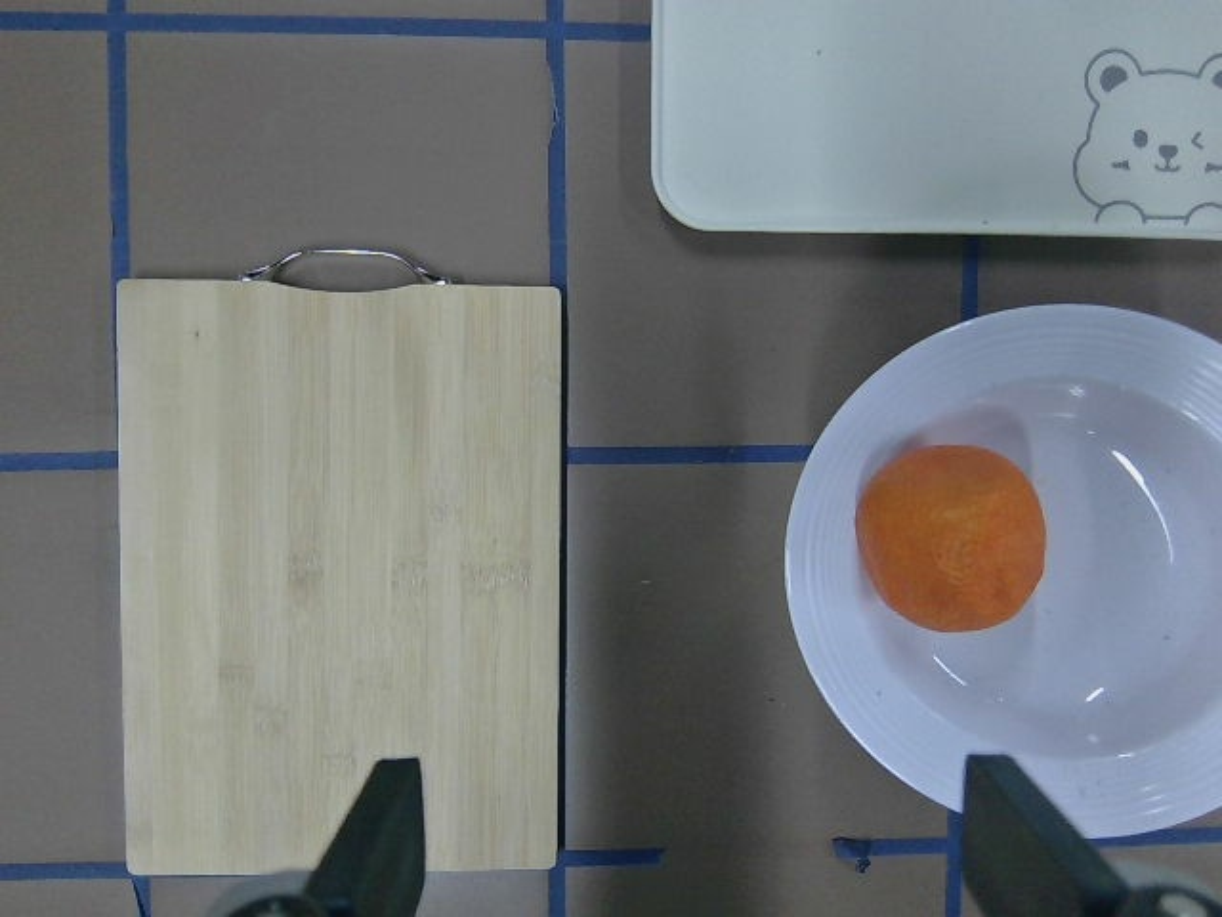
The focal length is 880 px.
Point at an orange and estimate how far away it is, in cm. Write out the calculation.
Location: (951, 535)
Endpoints: (858, 538), (1045, 538)
Size in the image = 1045 - 858 = 187 px
Actual size: about 9.5 cm
Distance = focal length * actual size / size in the image = 880 * 9.5 / 187 = 44.7 cm
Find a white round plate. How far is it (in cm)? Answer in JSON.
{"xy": [1096, 686], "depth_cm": 51.8}
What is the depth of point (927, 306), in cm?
52.1
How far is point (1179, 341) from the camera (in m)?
0.484
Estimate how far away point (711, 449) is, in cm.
51.7
